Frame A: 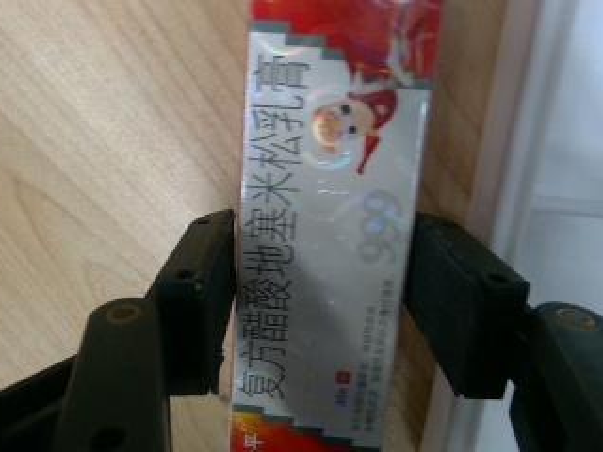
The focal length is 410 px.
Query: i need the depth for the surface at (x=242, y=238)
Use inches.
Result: 3.3 inches
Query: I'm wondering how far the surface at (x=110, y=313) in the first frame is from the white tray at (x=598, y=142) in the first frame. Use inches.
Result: 5.0 inches
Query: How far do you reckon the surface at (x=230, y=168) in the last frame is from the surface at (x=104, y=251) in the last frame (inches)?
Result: 1.8 inches
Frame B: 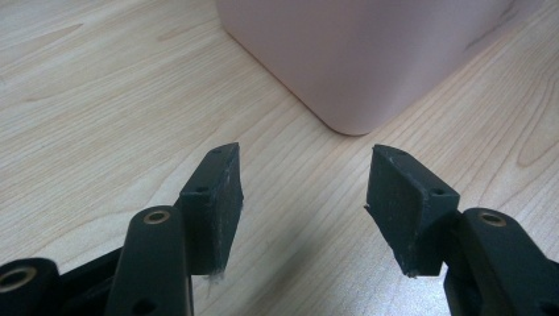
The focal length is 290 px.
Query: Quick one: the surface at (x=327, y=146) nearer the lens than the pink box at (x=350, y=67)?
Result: no
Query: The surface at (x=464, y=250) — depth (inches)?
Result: 2.7 inches
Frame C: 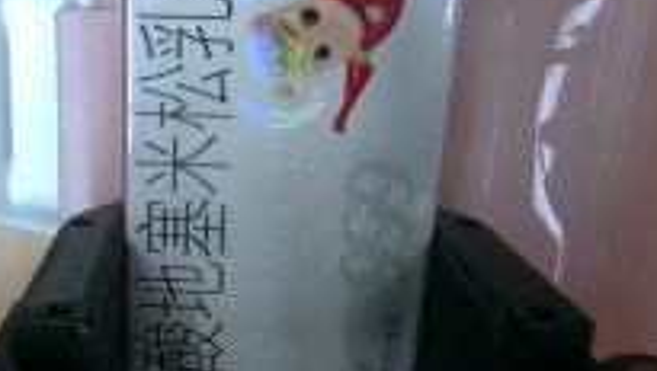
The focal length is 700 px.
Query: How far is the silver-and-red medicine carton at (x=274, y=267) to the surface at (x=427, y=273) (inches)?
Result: 0.8 inches
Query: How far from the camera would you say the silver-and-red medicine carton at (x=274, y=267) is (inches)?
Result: 3.6 inches
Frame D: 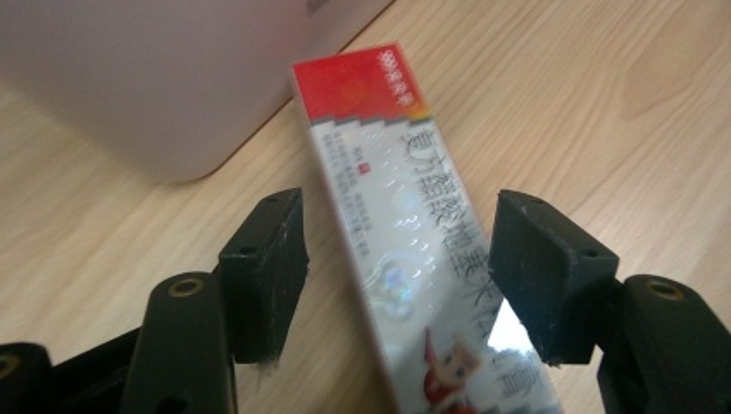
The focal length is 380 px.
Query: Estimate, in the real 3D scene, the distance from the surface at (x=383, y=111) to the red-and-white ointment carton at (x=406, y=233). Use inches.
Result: 1.7 inches
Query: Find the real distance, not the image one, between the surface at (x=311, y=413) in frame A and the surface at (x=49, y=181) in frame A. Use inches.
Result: 3.7 inches
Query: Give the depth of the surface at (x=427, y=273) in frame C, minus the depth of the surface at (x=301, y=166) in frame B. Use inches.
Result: -2.4 inches
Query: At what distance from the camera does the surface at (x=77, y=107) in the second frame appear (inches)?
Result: 6.9 inches
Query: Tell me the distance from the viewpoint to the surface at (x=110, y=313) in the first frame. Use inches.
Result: 2.6 inches
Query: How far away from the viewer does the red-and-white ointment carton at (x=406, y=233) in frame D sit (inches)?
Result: 4.4 inches
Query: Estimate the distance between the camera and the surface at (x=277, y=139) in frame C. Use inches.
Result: 3.5 inches
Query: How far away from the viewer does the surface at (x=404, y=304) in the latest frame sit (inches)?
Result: 4.1 inches
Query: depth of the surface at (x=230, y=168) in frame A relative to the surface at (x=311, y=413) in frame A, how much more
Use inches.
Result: 1.0 inches
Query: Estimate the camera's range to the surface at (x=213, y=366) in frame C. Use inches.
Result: 3.6 inches
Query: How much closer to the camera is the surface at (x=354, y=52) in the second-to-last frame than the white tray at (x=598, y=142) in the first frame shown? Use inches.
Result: 1.1 inches
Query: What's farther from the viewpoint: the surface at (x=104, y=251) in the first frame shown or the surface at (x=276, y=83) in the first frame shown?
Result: the surface at (x=104, y=251) in the first frame shown
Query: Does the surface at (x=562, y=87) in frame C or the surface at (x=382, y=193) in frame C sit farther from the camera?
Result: the surface at (x=562, y=87) in frame C
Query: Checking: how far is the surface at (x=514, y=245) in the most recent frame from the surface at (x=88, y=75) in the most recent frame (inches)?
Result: 4.2 inches
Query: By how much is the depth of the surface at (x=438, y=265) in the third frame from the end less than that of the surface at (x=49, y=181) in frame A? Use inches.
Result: 1.4 inches
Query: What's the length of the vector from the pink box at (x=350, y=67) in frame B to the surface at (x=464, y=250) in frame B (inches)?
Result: 3.3 inches
